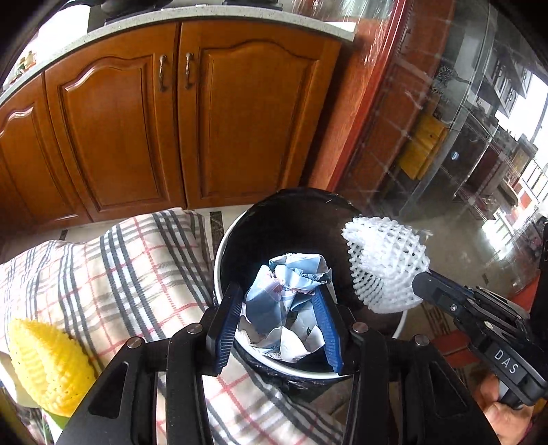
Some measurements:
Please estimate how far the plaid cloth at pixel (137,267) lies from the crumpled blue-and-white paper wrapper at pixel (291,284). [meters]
0.155 m

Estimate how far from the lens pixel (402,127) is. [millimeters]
470 mm

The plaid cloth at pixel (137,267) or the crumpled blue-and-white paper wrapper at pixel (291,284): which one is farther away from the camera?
The plaid cloth

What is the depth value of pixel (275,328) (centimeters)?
11.1 cm

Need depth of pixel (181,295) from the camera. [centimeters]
17.4 cm

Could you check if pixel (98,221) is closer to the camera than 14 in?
No

